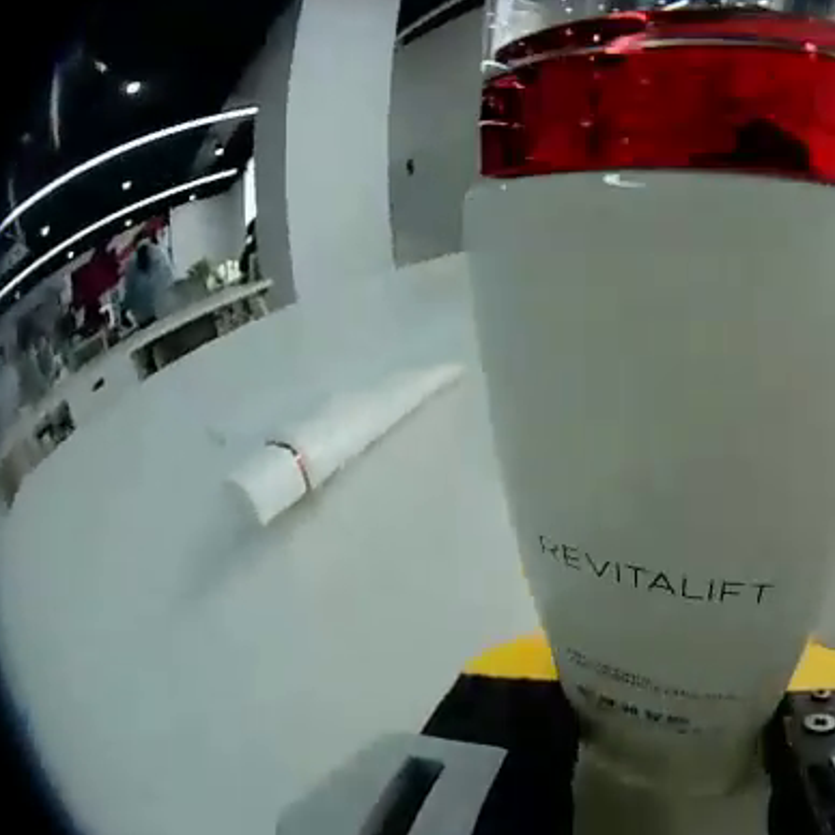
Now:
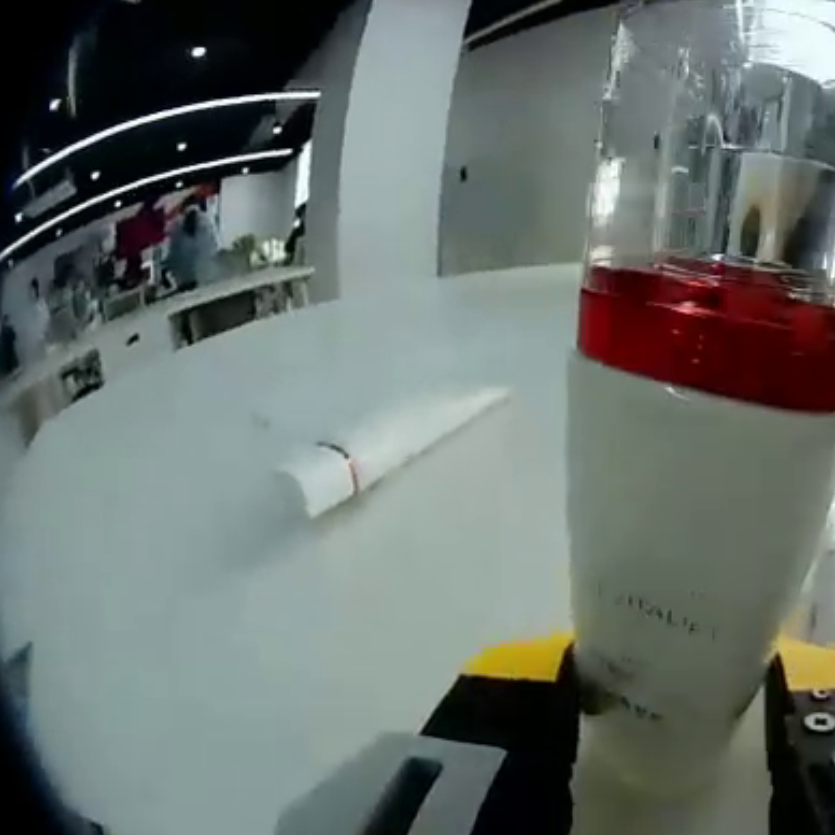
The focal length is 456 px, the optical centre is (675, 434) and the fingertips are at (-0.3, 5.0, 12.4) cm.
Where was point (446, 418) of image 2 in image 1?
[400, 402]
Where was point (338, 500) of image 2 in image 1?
[291, 502]
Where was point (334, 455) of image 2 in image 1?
[282, 453]
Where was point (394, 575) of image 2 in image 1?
[355, 573]
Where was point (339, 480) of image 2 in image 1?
[290, 481]
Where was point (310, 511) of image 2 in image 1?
[262, 517]
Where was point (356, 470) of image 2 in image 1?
[306, 467]
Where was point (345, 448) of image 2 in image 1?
[293, 444]
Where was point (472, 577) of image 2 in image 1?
[437, 565]
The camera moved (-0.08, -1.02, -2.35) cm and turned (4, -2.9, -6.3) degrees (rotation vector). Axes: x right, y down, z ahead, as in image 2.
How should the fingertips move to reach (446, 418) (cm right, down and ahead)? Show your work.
In image 1: (400, 402)
Lens distortion: too large to triangulate
Depth by eye ≈ 27.2 cm
Right of the camera ≈ -15.0 cm
Down from the camera ≈ -1.0 cm
From the fingertips = (right, down, depth) - fingertips = (-15.0, -1.0, 27.2) - (-0.3, 5.0, 12.4) = (-14.7, -6.0, 14.8) cm
Between the fingers? no
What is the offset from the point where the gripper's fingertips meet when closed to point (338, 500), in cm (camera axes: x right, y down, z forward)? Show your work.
In image 1: (291, 502)
Lens distortion: too large to triangulate
Depth by eye ≈ 18.2 cm
Right of the camera ≈ -16.9 cm
Down from the camera ≈ 3.3 cm
From the fingertips = (right, down, depth) - fingertips = (-16.9, 3.3, 18.2) - (-0.3, 5.0, 12.4) = (-16.6, -1.7, 5.8) cm
Between the fingers? no
